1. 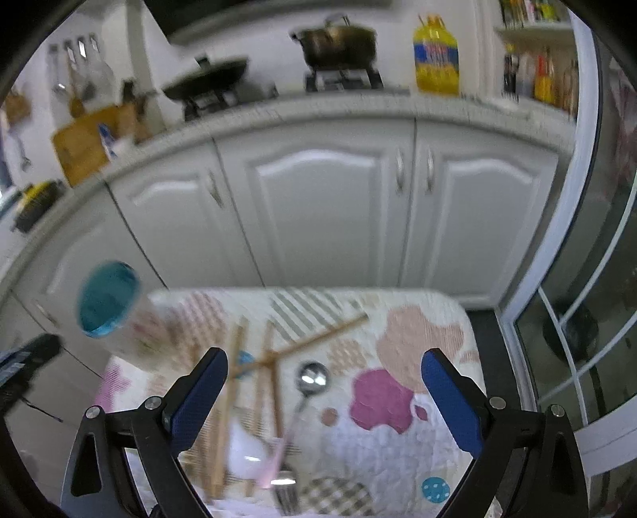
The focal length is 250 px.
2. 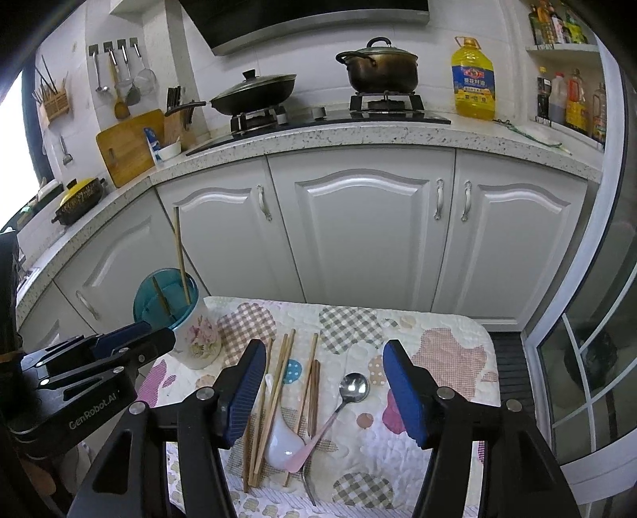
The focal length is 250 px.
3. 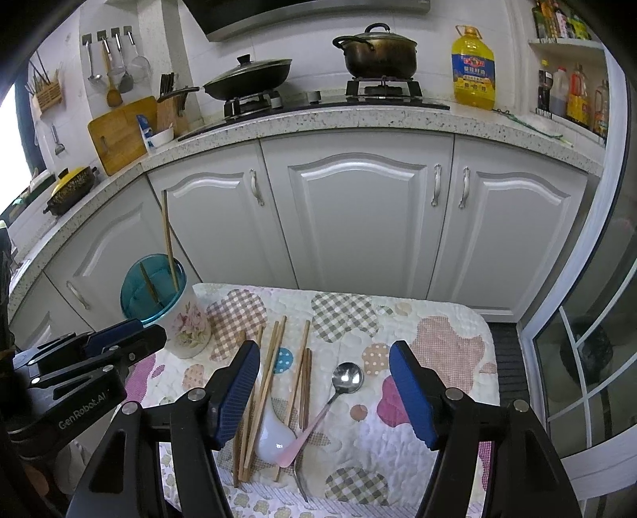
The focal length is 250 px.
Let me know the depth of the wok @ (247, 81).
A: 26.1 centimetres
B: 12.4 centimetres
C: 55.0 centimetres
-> C
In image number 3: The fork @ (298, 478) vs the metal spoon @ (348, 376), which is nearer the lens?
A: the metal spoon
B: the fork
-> B
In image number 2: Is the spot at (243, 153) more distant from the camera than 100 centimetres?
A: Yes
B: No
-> B
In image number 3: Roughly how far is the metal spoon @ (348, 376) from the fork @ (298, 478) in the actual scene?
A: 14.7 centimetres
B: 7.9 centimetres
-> A
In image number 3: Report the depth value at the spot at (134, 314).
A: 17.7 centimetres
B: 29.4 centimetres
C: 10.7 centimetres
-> B
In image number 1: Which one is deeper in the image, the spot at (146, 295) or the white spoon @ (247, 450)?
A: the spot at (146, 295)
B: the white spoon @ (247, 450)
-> A
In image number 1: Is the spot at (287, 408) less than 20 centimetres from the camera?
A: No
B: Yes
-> A
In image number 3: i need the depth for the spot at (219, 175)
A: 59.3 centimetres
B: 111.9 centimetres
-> A
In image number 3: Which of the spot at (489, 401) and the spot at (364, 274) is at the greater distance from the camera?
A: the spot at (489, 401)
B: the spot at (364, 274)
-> B
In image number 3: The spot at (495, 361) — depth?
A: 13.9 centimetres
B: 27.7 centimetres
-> B
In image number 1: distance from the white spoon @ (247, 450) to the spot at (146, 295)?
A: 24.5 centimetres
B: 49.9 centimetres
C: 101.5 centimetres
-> A
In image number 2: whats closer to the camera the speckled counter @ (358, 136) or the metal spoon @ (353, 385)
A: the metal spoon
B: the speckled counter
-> A
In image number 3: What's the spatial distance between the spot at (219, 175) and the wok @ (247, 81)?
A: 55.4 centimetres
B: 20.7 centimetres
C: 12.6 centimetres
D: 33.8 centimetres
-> D
